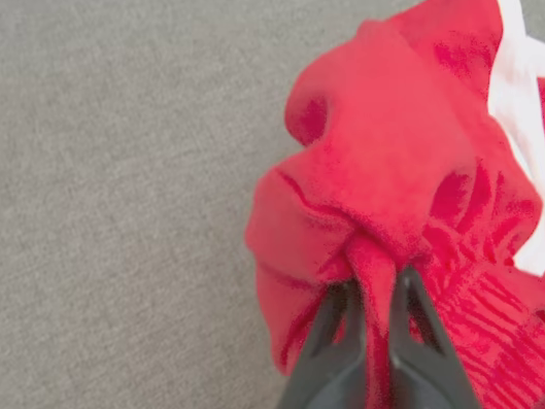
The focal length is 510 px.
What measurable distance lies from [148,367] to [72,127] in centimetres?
11.5

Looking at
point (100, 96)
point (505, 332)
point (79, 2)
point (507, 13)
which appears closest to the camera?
point (505, 332)

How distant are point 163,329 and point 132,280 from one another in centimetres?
2.4

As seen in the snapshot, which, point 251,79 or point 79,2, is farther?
point 79,2

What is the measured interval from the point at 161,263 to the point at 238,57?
4.40 inches

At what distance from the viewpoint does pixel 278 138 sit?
0.24 m

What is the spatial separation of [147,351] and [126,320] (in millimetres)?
15

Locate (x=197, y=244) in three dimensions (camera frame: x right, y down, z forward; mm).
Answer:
(-30, 17, 219)

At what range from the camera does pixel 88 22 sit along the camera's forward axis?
11.11 inches

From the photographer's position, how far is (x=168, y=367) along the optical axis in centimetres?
19.8

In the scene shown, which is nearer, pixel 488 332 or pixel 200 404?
pixel 488 332

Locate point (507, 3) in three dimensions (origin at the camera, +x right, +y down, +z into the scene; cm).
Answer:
(9.2, -8.1, 19.2)

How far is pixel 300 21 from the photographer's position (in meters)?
0.28

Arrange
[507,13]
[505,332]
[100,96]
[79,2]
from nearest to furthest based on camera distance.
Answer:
[505,332] < [507,13] < [100,96] < [79,2]

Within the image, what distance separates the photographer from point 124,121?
249 mm

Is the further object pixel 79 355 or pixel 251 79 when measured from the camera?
pixel 251 79

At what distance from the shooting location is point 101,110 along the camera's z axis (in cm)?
25.2

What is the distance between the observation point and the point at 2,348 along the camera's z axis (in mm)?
205

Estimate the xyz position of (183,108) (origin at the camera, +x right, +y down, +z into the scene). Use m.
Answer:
(-0.039, -0.043, 0.251)

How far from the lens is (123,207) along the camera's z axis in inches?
8.99

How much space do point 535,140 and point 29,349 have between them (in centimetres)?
20.7

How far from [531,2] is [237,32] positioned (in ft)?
0.56

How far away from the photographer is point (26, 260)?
220 mm
